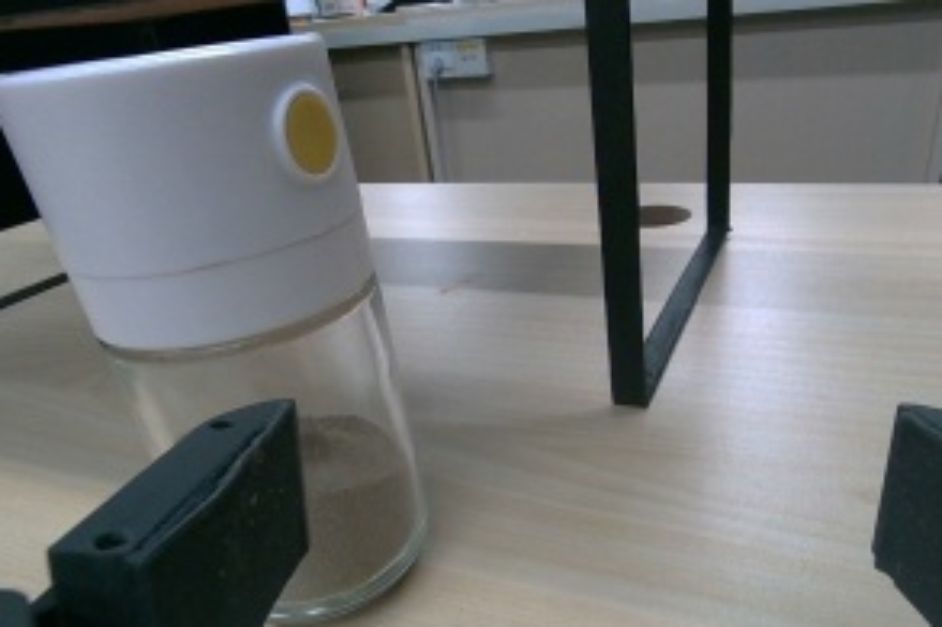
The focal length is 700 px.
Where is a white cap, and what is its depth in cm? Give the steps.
Pixel: (242, 307)
Edges: (46, 221), (352, 164)
Size in pixels = √((352 − 46)² + (221 − 164)²) = 311 px
Physical size ≈ 7.2 cm
Distance = focal length × physical size / size in pixels = 700 × 7.2 / 311 = 16.2 cm
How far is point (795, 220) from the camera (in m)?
0.543
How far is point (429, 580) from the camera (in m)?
0.236
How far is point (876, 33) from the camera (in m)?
1.222
